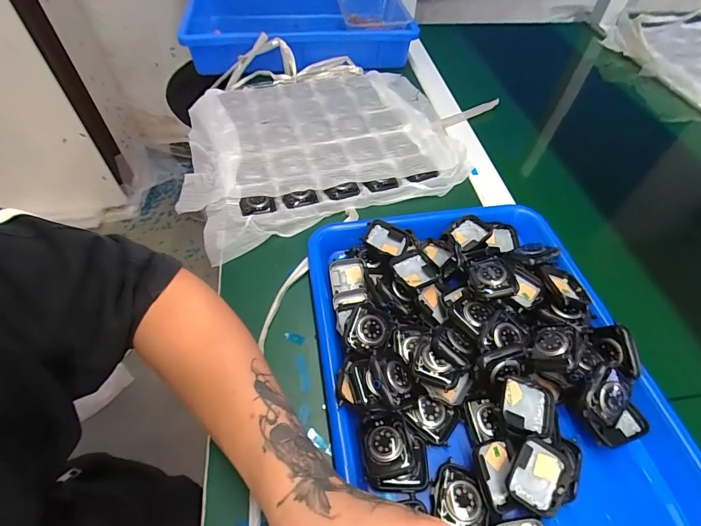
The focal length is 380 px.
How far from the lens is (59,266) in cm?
25.8

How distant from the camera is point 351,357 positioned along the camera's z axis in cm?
30.1

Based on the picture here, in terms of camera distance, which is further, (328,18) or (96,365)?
(328,18)

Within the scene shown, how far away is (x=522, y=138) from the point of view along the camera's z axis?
1.041 m

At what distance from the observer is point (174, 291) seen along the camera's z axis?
29.6 cm

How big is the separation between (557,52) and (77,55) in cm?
137.5

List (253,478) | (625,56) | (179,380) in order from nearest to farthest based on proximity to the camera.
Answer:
(253,478) → (179,380) → (625,56)

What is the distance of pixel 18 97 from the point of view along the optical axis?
3.195ft

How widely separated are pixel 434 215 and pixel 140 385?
96.9 centimetres

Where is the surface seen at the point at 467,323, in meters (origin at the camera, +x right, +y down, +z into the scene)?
(0.097, 0.050, 0.313)

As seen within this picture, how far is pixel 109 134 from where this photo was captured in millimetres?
1237

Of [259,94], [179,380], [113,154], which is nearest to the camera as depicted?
[179,380]

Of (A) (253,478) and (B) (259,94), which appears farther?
(B) (259,94)

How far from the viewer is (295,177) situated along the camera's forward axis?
1.481 ft

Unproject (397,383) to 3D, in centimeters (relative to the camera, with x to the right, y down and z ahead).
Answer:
(3.5, 9.0, 28.2)

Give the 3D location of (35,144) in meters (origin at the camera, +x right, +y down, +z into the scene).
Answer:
(-0.882, -0.332, 1.061)

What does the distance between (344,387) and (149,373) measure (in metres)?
0.937

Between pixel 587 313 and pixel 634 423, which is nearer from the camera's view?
pixel 634 423

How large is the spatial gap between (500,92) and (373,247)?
0.809 m

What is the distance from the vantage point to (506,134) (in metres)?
1.022

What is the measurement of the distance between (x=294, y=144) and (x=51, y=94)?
0.994 meters

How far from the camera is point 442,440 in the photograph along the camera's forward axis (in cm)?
28.4

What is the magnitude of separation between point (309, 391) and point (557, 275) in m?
0.249
